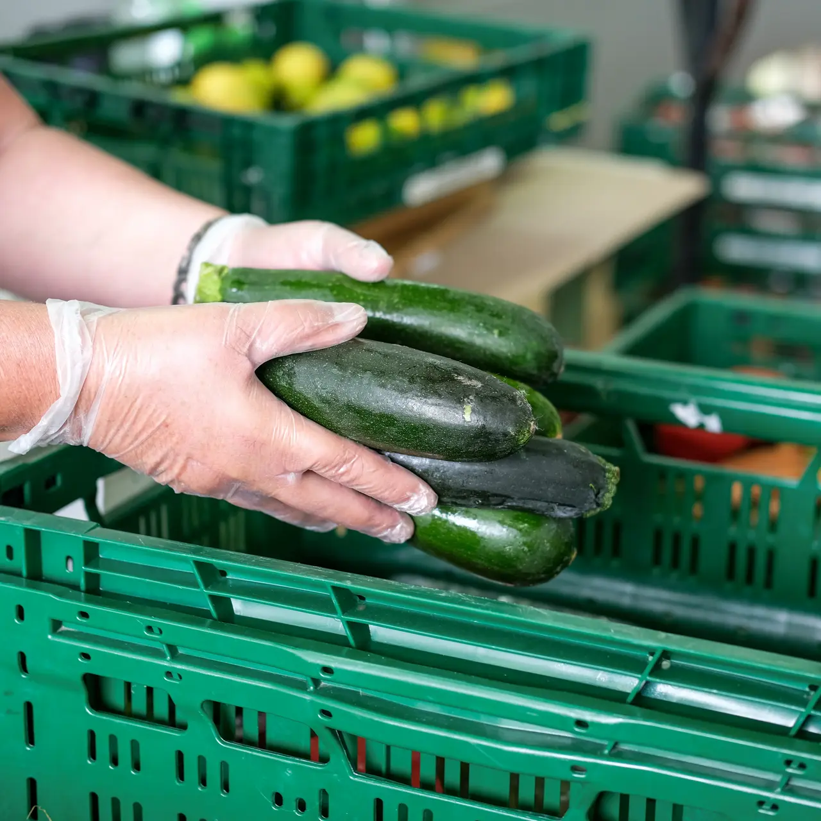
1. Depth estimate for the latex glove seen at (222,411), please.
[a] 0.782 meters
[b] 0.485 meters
a
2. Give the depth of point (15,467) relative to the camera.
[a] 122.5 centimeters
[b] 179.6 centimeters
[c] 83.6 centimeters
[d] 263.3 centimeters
c
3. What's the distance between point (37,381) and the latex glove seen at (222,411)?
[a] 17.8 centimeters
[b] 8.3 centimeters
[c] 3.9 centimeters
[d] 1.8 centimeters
b
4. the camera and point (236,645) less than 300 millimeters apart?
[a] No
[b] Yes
a
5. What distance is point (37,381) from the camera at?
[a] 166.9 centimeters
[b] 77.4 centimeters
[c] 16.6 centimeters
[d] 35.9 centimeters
b
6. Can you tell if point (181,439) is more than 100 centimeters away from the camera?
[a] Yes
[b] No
b
